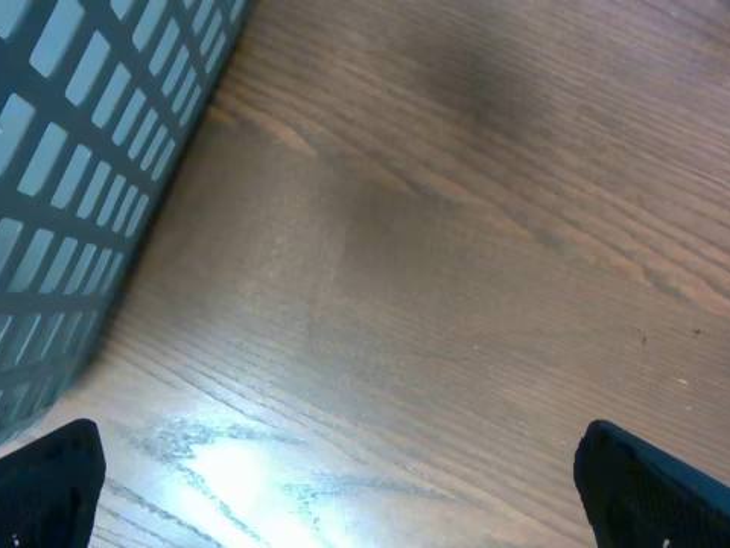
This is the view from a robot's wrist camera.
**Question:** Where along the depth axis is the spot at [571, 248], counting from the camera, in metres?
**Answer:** about 0.350 metres

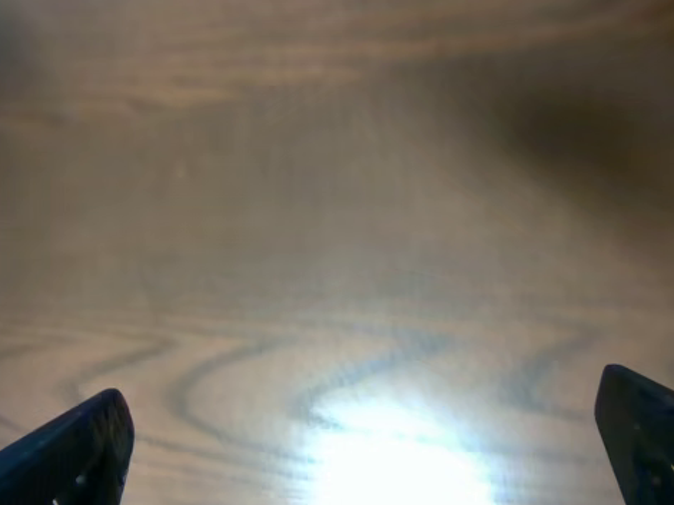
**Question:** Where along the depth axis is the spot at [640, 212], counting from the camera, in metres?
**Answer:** about 0.261 metres

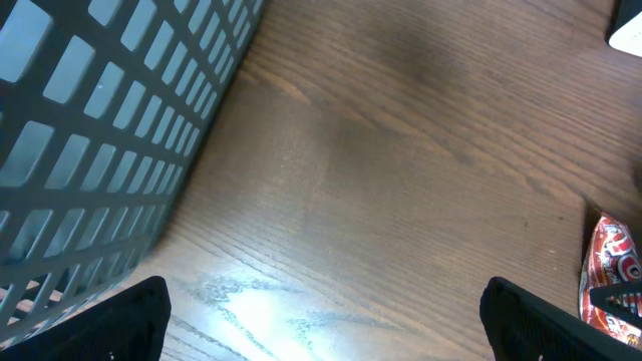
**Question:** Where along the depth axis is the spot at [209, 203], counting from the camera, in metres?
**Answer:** about 0.331 metres

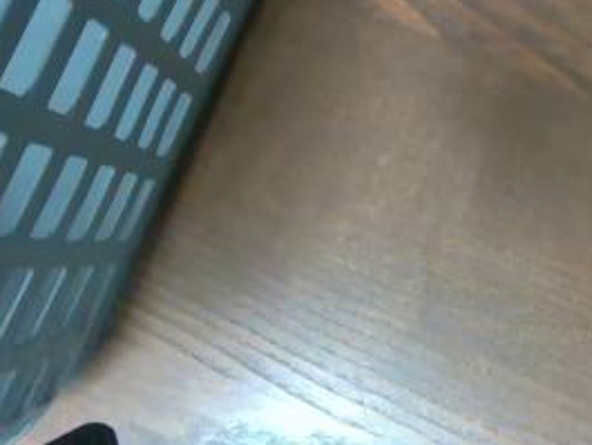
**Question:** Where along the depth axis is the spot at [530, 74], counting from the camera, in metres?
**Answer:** about 0.325 metres

